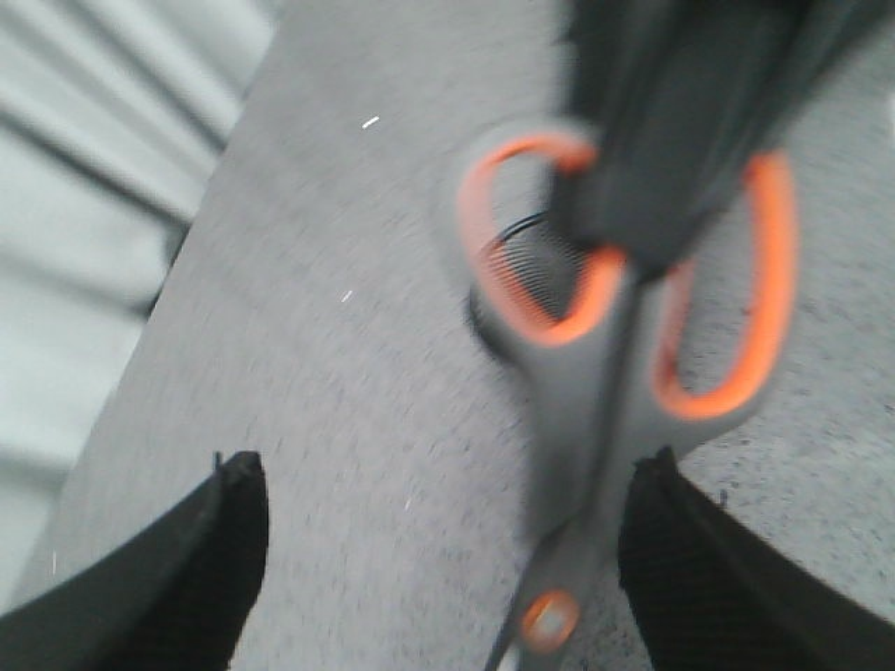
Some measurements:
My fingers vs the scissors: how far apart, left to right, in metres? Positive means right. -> +0.033
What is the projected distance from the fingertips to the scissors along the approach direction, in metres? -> 0.040
